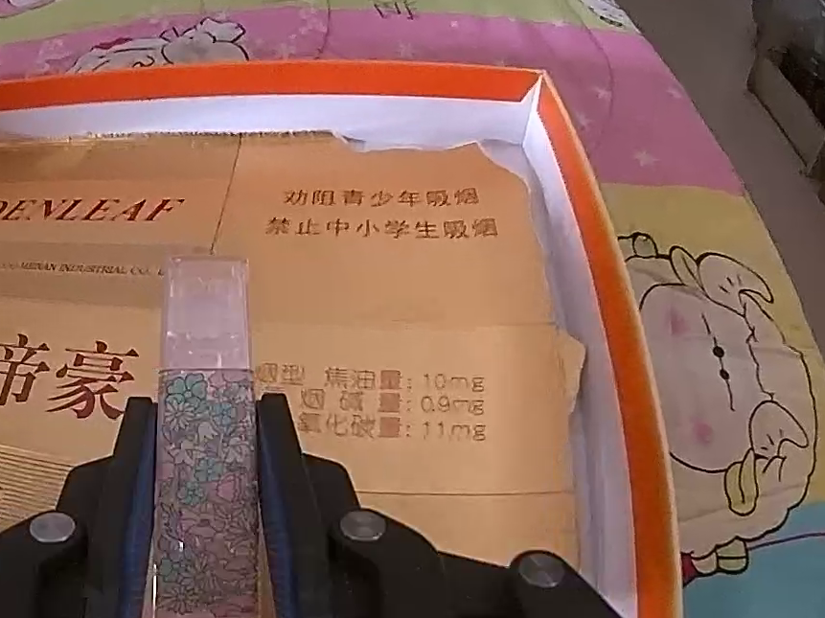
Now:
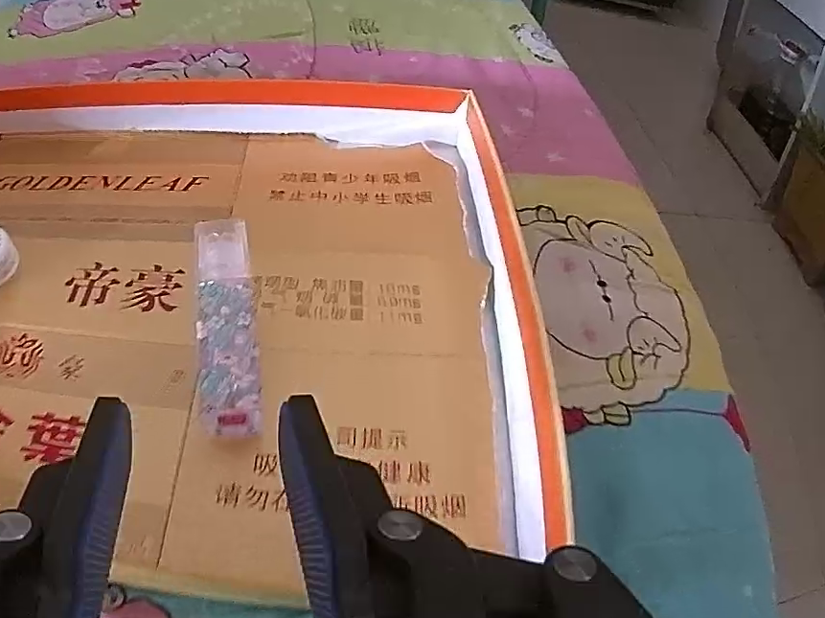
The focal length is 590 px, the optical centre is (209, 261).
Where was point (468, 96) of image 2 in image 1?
[540, 76]
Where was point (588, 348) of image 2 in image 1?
[702, 456]
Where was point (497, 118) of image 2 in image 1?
[571, 103]
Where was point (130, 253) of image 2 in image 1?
[66, 322]
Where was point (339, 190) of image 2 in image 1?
[365, 216]
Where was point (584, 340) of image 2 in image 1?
[696, 444]
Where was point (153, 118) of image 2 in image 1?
[113, 118]
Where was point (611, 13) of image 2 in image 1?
out of view
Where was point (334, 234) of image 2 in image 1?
[358, 291]
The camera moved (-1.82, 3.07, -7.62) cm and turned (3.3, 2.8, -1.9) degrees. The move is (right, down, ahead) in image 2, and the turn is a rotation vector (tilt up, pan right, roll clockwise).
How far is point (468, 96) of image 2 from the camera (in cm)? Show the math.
In image 1: (540, 76)
Lens distortion: too large to triangulate
Depth by eye ≈ 25.7 cm
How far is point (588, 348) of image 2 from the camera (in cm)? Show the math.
In image 1: (702, 456)
Lens distortion: too large to triangulate
Depth by eye ≈ 19.1 cm
